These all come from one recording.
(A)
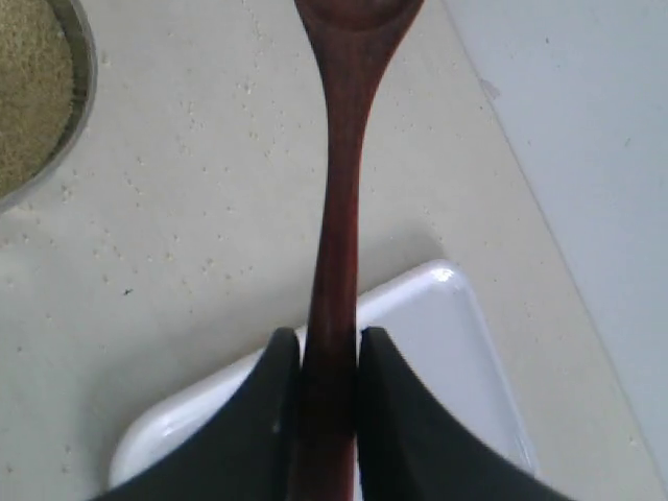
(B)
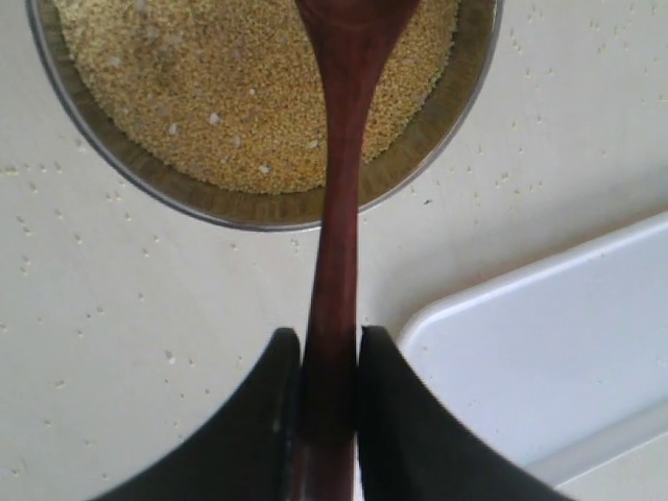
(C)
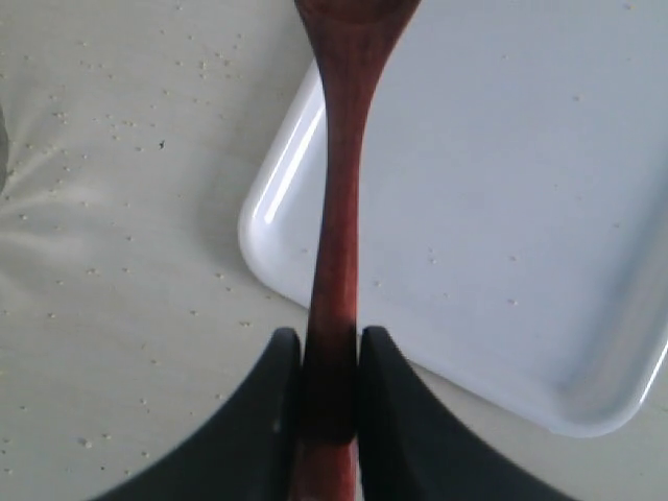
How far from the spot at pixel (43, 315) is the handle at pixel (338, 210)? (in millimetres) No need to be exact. Around 216 millimeters
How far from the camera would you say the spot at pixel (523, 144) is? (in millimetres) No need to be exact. Around 245 millimeters
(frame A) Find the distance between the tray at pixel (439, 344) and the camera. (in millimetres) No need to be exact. Around 362 millimeters
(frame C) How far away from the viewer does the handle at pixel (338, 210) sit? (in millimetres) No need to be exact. Around 107 millimeters
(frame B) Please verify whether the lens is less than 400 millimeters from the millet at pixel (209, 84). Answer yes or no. Yes
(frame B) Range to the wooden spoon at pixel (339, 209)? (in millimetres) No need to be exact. Around 108 millimeters
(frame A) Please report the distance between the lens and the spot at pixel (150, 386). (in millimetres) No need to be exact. Around 250 millimeters
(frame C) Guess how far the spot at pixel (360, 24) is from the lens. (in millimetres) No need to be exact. Around 113 millimeters
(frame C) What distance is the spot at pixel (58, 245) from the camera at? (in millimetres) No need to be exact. Around 261 millimeters
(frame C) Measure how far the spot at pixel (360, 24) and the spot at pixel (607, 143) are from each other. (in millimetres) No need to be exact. Around 177 millimeters
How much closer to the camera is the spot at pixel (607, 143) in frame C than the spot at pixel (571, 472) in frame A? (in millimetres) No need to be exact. 175 millimeters
